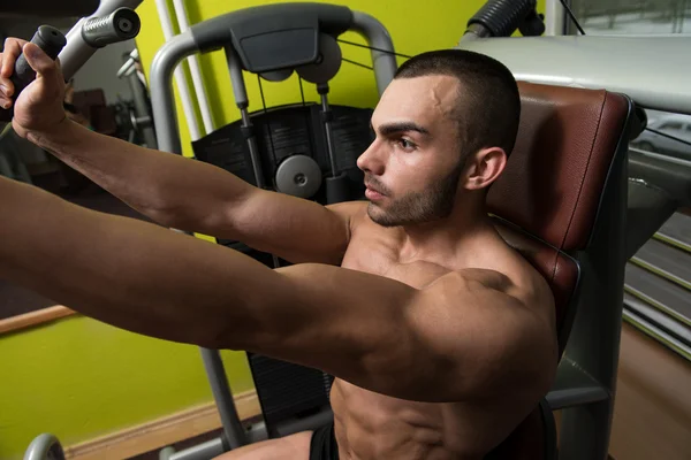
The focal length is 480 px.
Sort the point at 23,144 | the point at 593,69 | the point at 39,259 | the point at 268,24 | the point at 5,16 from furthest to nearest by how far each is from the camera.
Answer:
the point at 23,144 > the point at 268,24 > the point at 593,69 > the point at 5,16 > the point at 39,259

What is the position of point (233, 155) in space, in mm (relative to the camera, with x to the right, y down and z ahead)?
(-279, -184, 1196)

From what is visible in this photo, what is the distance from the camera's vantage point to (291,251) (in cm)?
89

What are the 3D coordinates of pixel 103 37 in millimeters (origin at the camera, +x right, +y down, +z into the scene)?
(-365, -290, 725)

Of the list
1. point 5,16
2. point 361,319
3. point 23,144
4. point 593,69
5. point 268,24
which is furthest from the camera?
point 23,144

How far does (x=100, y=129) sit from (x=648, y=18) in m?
1.61

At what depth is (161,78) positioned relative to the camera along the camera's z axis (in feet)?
3.46

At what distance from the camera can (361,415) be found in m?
0.78

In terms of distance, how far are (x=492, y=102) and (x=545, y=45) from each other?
0.40m

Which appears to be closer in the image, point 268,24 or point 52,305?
point 268,24

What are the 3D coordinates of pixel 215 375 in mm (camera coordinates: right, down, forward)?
(-332, 373, 1234)

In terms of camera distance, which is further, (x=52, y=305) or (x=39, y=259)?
(x=52, y=305)

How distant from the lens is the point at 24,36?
903 mm

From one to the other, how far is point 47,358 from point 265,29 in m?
1.24

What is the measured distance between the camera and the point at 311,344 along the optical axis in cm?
43

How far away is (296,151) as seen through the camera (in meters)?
1.25

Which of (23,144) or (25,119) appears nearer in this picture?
(25,119)

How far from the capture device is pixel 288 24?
108 centimetres

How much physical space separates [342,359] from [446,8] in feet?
4.68

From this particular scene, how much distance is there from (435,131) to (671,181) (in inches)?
21.2

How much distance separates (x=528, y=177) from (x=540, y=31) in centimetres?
69

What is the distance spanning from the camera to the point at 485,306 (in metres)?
0.55

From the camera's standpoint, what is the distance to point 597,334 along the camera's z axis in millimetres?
922
